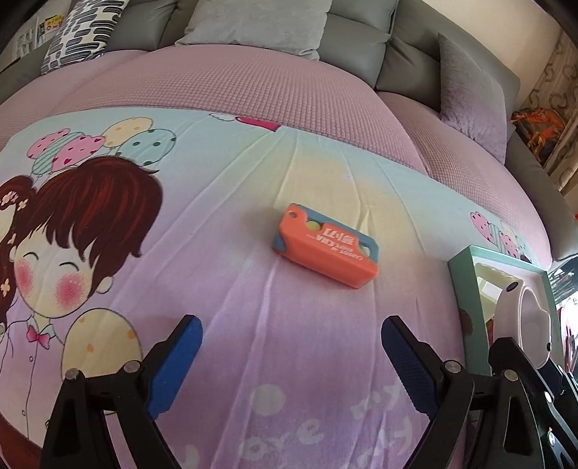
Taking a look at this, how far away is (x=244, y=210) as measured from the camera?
162mm

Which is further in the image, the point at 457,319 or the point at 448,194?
the point at 448,194

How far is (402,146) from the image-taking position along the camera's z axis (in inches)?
13.62

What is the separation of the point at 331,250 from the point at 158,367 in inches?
4.36

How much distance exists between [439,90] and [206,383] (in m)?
0.965

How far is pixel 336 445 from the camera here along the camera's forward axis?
0.297 ft

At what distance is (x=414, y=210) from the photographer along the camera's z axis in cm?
21.8

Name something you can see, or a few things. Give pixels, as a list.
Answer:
- watch (529, 319)

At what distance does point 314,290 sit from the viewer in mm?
143

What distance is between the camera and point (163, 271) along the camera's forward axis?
122 millimetres

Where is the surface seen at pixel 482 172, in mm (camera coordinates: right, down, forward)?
(448, -156, 401)

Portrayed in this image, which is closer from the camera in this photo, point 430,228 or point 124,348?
point 124,348

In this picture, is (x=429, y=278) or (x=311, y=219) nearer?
(x=311, y=219)

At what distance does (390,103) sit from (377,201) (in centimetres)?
59.3

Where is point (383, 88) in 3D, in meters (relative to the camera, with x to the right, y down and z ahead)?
(0.331, -0.530, 0.675)

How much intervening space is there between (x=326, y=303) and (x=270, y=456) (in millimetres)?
98

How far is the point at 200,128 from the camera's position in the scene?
0.210m

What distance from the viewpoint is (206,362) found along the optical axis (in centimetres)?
10.3
